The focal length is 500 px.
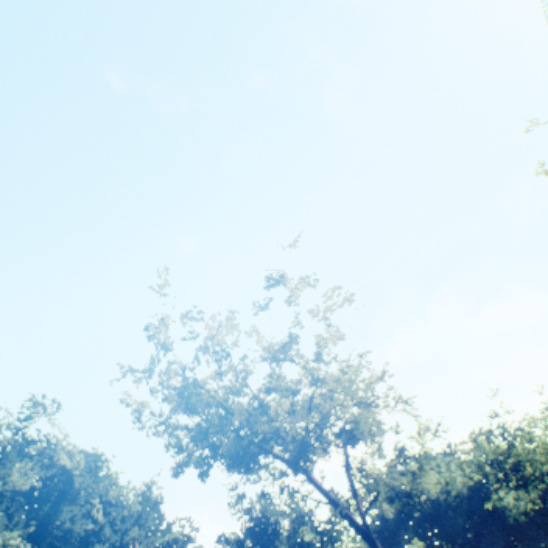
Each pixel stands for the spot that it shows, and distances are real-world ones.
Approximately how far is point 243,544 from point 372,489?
5684cm

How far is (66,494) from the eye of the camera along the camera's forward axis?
154 ft

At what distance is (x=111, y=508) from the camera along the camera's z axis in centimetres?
5018

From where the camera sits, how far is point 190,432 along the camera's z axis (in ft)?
88.1

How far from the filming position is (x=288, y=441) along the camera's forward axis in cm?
2527

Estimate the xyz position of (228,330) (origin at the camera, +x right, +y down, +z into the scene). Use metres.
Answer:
(-2.52, 3.25, 25.17)

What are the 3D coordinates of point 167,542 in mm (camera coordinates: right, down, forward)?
(-12873, 32608, 55510)

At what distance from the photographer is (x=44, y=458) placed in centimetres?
5352

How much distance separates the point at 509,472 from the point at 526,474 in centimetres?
355

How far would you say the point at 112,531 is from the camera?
51672mm

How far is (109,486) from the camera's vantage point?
5204 cm

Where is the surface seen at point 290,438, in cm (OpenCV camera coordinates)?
(74, 965, 2773)

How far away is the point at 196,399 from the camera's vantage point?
2601 centimetres

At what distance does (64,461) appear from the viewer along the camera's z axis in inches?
1957

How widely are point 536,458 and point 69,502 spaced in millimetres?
51209
